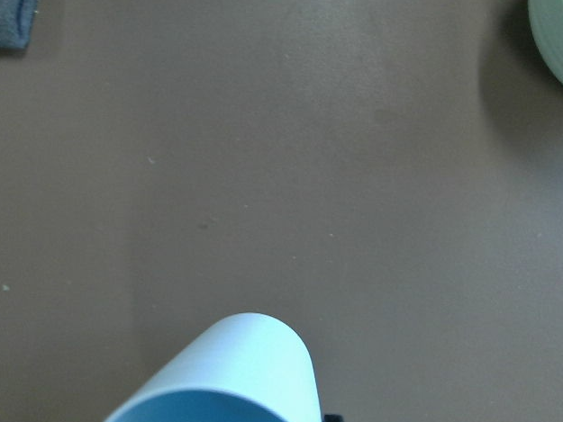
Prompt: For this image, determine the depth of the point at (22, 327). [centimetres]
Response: 21.3cm.

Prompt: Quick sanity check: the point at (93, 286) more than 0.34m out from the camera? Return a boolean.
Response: False

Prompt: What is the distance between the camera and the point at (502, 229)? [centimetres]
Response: 22.2cm.

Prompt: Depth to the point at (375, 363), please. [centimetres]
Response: 21.5cm.

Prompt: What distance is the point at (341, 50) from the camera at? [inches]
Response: 9.0in.

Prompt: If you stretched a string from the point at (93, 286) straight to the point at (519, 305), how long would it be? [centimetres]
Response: 22.3cm.

